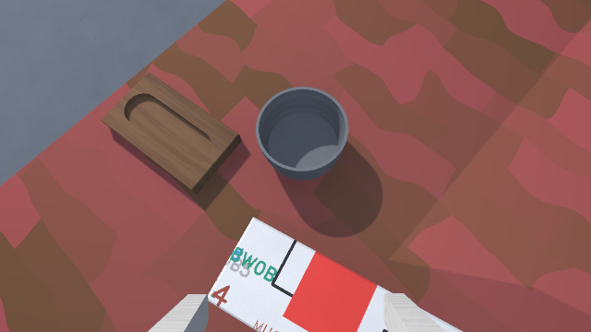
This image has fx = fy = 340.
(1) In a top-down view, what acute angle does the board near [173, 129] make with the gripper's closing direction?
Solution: 37°
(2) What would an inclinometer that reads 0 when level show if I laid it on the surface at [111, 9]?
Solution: 90°
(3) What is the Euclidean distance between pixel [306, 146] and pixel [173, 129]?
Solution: 89 mm
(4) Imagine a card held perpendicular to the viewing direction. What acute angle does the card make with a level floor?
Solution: 19°
